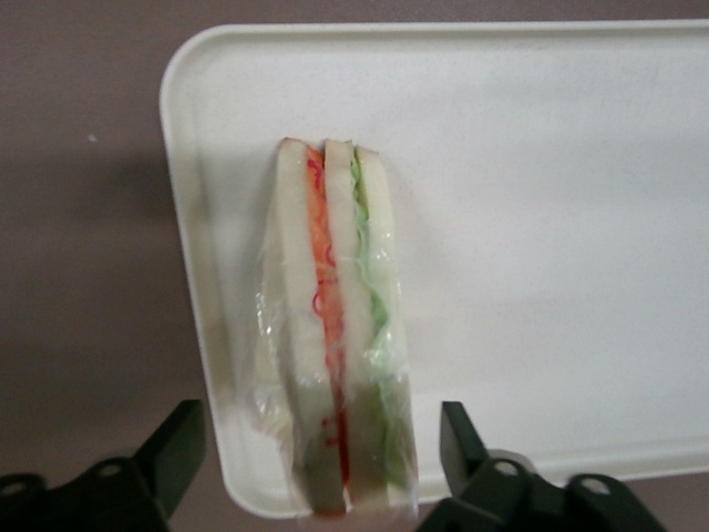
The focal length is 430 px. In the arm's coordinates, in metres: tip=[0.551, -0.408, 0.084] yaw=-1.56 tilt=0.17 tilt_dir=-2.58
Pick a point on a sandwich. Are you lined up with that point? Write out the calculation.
Sandwich: at (338, 355)
Spot straight below the gripper: (325, 409)
Error right in the picture ~ 0.005 m
Error up in the picture ~ 0.029 m
Picture right, in the arm's axes = (cos(yaw), sin(yaw)) = (cos(-1.56), sin(-1.56)) = (0.011, -1.000)
Picture up, in the arm's axes = (-sin(yaw), cos(yaw)) = (1.000, 0.011)
Move = error right * picture right + error up * picture up = 0.005 * (0.011, -1.000) + 0.029 * (1.000, 0.011) = (0.029, -0.005) m
Goal = tip + move = (0.551, -0.408) + (0.029, -0.005) = (0.580, -0.413) m
Length of the move = sqrt(0.029**2 + (-0.005)**2) = 0.029 m
Lined up (within 0.02 m)? 0.029 >= 0.02, so no
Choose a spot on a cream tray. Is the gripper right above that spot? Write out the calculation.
Cream tray: at (576, 222)
Spot straight below the gripper: (325, 409)
Error right in the picture ~ 0.139 m
Error up in the picture ~ 0.054 m
Picture right, in the arm's axes = (cos(yaw), sin(yaw)) = (cos(-1.56), sin(-1.56)) = (0.011, -1.000)
Picture up, in the arm's axes = (-sin(yaw), cos(yaw)) = (1.000, 0.011)
Move = error right * picture right + error up * picture up = 0.139 * (0.011, -1.000) + 0.054 * (1.000, 0.011) = (0.056, -0.138) m
Goal = tip + move = (0.551, -0.408) + (0.056, -0.138) = (0.607, -0.546) m
Length of the move = sqrt(0.056**2 + (-0.138)**2) = 0.149 m
Lined up (within 0.02 m)? 0.149 >= 0.02, so no
